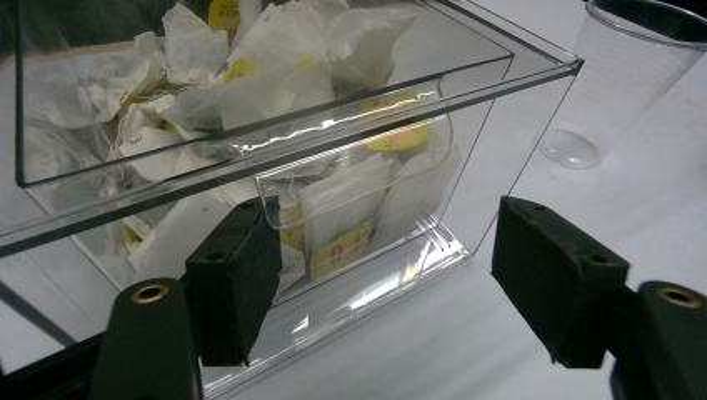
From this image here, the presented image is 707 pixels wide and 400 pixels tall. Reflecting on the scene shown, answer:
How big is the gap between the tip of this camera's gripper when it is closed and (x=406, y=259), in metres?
0.086

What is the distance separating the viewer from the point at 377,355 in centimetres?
15.9

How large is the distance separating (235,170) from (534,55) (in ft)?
0.362

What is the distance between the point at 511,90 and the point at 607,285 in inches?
2.30

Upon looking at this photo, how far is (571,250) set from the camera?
0.232ft

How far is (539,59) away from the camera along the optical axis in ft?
0.394

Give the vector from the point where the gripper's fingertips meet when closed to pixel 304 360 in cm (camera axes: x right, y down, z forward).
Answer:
(-3.1, 6.2, 4.2)

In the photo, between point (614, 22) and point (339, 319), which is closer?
point (339, 319)

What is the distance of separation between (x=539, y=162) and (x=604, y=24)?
9.2 cm

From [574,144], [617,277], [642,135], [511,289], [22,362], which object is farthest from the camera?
[642,135]

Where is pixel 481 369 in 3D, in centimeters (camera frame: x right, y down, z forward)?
(5.6, 7.5, 15.9)

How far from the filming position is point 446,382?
0.154 m

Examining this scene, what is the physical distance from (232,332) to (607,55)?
242 millimetres

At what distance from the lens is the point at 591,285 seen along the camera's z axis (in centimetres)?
6.7

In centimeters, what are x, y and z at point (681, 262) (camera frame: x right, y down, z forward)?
(18.9, 3.6, 20.7)

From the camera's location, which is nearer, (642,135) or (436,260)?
(436,260)

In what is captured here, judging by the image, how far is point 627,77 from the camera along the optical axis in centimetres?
20.6

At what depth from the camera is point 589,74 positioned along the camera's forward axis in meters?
0.217

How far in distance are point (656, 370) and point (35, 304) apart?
10.4cm

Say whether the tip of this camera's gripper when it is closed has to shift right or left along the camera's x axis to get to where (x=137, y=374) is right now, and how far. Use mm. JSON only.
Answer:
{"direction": "left", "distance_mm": 39}

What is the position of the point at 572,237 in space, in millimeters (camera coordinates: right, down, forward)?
(46, 8, 76)

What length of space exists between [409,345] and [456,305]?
1.28 inches

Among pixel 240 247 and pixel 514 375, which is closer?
pixel 240 247

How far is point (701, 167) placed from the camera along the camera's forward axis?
0.886 feet

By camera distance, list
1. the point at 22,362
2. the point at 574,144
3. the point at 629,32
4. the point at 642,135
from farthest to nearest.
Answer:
the point at 642,135 > the point at 574,144 > the point at 629,32 > the point at 22,362

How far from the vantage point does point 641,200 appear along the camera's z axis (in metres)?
0.240

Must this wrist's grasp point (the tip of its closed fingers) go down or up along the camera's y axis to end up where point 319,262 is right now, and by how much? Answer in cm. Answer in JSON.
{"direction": "down", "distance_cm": 2.1}
